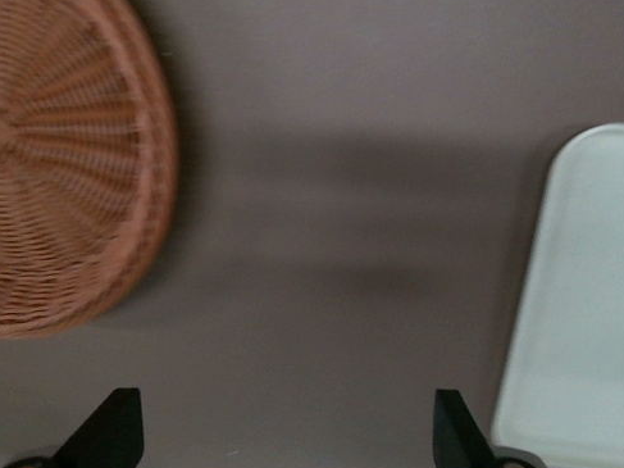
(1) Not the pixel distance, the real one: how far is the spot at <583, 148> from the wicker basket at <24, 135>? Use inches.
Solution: 14.9 in
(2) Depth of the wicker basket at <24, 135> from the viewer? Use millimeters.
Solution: 358 mm
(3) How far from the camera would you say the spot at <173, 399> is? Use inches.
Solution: 16.9 in
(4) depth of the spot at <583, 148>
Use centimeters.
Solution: 31.0 cm
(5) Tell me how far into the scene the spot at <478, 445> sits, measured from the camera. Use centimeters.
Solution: 11.4 cm
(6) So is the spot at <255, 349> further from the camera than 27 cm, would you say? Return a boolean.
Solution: true
